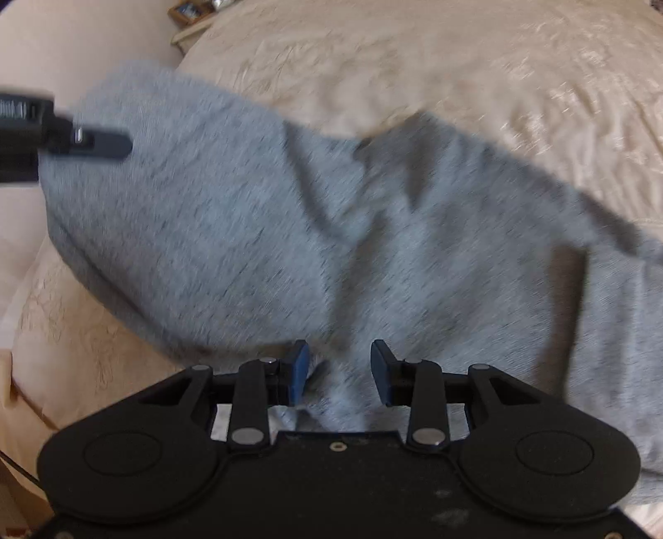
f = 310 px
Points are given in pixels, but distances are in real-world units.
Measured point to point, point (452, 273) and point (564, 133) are 190 millimeters apart.
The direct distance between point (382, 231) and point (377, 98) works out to 160 millimeters.
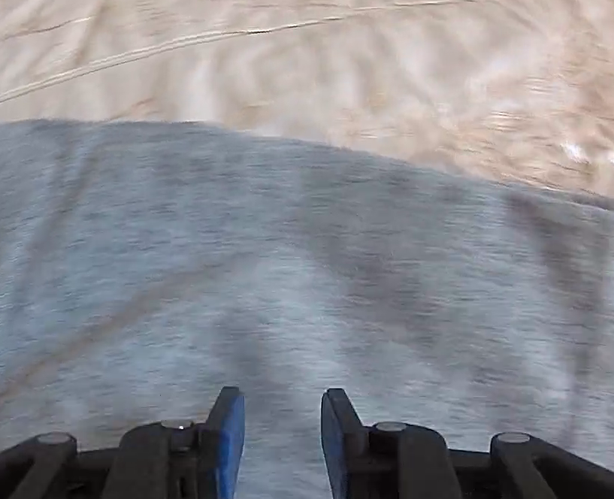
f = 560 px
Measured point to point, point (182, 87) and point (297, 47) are 67 millimeters apart.
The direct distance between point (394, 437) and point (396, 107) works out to 205 millimeters.
